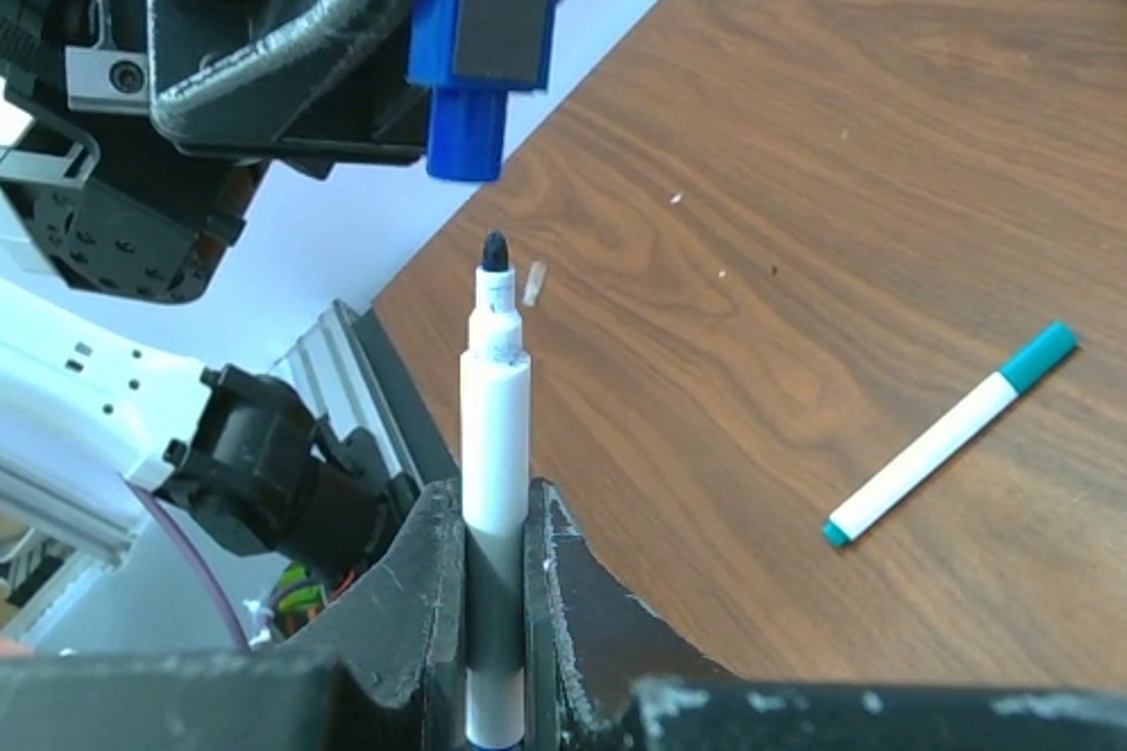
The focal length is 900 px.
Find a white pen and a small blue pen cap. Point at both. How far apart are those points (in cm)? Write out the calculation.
White pen: at (495, 359), depth ~ 11.3 cm
Small blue pen cap: at (1055, 346), depth ~ 34.2 cm
Offset in the image plane ~ 21.5 cm
Depth offset = 34.2 - 11.3 = 22.9 cm
Distance = sqrt(offset in the image plane**2 + depth offset**2) = sqrt(21.5**2 + 22.9**2) = 31.4 cm
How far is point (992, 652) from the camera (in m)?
0.307
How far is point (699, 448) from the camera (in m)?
0.444
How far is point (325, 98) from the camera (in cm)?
15.6
